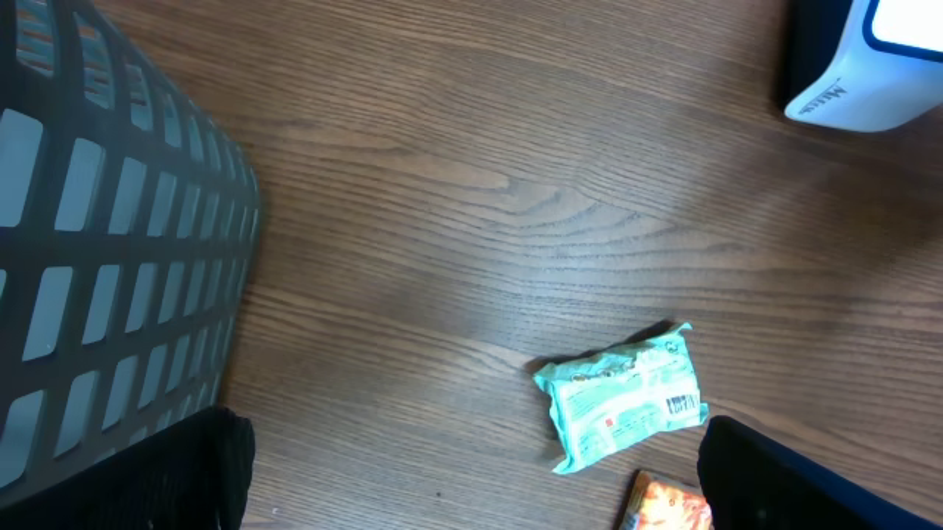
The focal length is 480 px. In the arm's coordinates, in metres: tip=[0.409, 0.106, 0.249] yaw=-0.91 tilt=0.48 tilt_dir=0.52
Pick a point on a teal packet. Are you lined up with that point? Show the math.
Teal packet: pixel (619, 398)
Spot straight below the gripper: (445, 318)
Gap right in the image ≈ 0.121 m
Gap up in the image ≈ -0.053 m
Image right, in the arm's axes = (cos(yaw), sin(yaw)) = (cos(-0.91), sin(-0.91)) = (0.614, -0.790)
Image up, in the arm's axes = (-sin(yaw), cos(yaw)) = (0.790, 0.614)
Move = gap right · image right + gap up · image up = 0.121 · (0.614, -0.790) + (-0.053) · (0.790, 0.614) = (0.032, -0.128) m
Target = tip + move = (0.409, 0.106) + (0.032, -0.128) = (0.441, -0.022) m
Distance to move = √(0.032² + (-0.128)²) = 0.132 m
Lined up (within 0.02 m)? 0.132 ≥ 0.02, so no
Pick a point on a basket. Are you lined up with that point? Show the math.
Basket: pixel (102, 252)
Spot straight below the gripper: (445, 318)
Gap right in the image ≈ -0.112 m
Gap up in the image ≈ 0.038 m
Image right, in the arm's axes = (cos(yaw), sin(yaw)) = (cos(-0.91), sin(-0.91)) = (0.614, -0.790)
Image up, in the arm's axes = (-sin(yaw), cos(yaw)) = (0.790, 0.614)
Move = gap right · image right + gap up · image up = -0.112 · (0.614, -0.790) + 0.038 · (0.790, 0.614) = (-0.039, 0.112) m
Target = tip + move = (0.409, 0.106) + (-0.039, 0.112) = (0.370, 0.218) m
Distance to move = √((-0.039)² + 0.112²) = 0.119 m
Lined up (within 0.02 m)? 0.119 ≥ 0.02, so no
